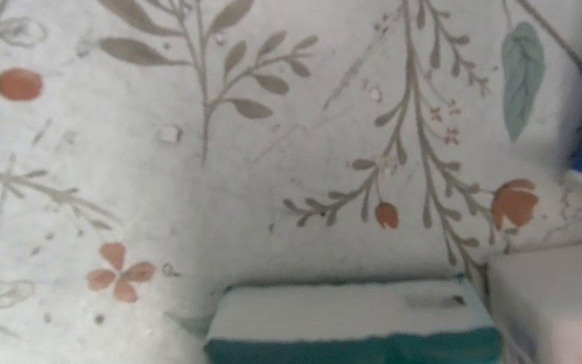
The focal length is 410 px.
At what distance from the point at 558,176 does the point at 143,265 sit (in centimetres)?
9.4

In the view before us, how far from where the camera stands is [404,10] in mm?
80

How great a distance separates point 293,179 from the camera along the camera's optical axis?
8.8 cm

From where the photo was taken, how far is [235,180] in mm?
87

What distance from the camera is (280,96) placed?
0.274ft

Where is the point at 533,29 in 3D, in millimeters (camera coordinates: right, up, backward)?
(52, 30, -81)

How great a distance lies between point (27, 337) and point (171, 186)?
0.043 meters

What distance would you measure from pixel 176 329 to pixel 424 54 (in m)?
0.077

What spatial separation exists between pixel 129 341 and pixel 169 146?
0.136 feet

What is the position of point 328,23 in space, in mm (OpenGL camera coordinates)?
(8, 29, -80)

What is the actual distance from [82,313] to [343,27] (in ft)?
0.254

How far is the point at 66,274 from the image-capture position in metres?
0.091

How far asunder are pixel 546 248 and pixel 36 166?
11.2 cm

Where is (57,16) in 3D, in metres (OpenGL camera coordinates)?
(-0.041, 0.028, -0.080)

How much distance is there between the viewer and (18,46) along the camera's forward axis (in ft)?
0.265

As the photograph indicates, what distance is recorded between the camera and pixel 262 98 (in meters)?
0.084

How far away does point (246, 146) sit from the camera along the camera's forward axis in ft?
0.281

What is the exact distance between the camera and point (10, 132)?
84 mm
